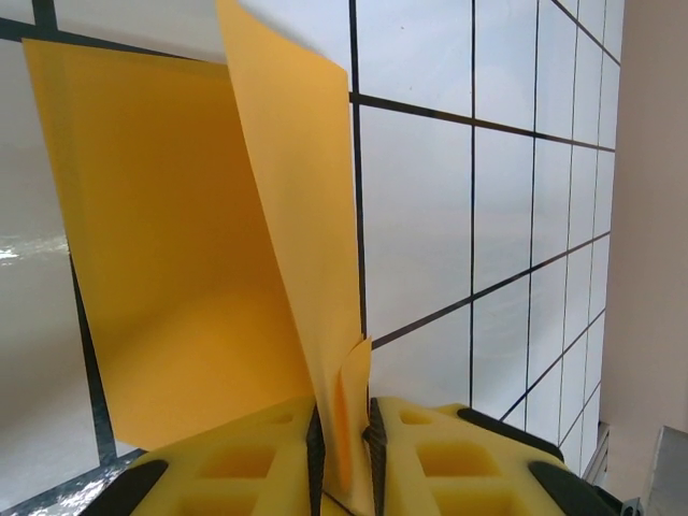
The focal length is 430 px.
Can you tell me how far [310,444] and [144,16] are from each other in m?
0.10

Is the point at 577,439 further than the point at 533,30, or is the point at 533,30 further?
the point at 577,439

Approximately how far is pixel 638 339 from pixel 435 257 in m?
0.55

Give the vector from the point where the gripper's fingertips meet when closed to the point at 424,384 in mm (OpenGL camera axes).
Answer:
(40, -29, -122)

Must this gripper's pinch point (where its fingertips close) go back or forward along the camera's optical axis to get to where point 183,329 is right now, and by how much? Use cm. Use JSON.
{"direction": "forward", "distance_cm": 2.3}

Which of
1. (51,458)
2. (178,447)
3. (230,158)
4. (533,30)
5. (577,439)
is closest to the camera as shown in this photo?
(178,447)

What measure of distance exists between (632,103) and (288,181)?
0.62 metres

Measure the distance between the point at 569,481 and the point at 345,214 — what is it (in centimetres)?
11.7

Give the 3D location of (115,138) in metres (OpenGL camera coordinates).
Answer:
(-0.053, 0.029, -0.099)

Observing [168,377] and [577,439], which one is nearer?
[168,377]

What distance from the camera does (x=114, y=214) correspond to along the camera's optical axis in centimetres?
10.1

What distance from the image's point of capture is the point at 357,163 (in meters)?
0.16

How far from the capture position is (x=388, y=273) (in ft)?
0.61

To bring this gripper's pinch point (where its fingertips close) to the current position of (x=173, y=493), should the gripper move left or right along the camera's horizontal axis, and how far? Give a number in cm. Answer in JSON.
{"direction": "left", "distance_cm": 2.3}

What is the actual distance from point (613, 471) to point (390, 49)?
2.460ft

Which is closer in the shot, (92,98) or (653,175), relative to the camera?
(92,98)

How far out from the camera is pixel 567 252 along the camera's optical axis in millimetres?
393

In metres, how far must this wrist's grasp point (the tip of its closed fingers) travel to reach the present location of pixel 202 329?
0.05

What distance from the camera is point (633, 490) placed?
0.64m

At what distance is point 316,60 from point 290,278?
74 millimetres

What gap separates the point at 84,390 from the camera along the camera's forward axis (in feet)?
0.33

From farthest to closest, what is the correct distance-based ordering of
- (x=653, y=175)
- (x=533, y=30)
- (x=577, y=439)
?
(x=653, y=175) > (x=577, y=439) > (x=533, y=30)

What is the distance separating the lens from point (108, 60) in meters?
0.10

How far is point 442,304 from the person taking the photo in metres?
0.22

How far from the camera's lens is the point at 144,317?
4.26 inches

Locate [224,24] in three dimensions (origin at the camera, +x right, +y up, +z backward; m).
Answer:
(-0.033, 0.066, -0.118)

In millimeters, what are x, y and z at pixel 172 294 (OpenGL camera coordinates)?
(-45, -9, -113)
